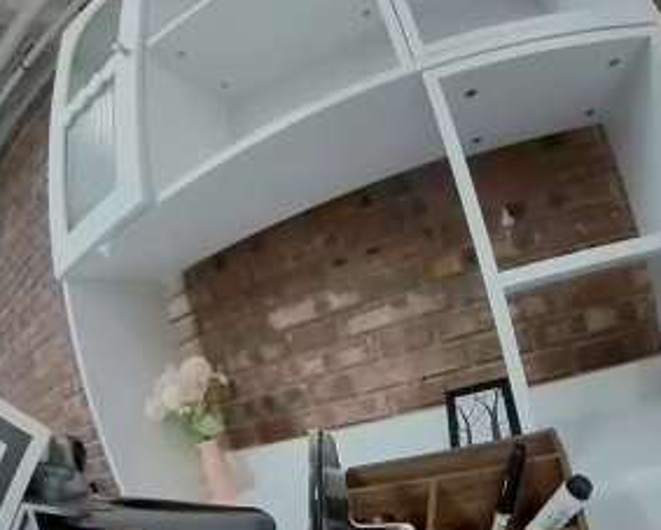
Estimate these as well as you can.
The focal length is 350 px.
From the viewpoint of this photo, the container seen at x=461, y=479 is 20 cm away.
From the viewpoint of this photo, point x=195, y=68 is 71 cm away.
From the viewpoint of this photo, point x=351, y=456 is 60 cm away.
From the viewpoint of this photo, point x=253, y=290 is 84 cm away.
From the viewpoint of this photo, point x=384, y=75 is 41 cm away.
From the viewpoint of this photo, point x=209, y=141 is 72 cm away.
